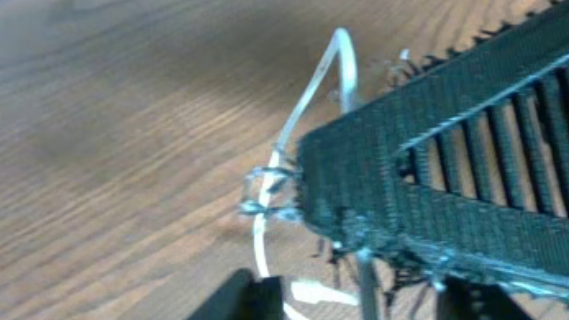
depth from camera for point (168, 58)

Around 490 millimetres.

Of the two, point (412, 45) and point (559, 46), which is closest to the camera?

Point (559, 46).

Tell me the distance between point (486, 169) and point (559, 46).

Around 24 millimetres.

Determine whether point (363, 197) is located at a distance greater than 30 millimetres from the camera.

Yep.

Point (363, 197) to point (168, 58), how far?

Around 433 millimetres.

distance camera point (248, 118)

Around 481 millimetres.

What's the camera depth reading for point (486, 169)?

Around 83 millimetres.

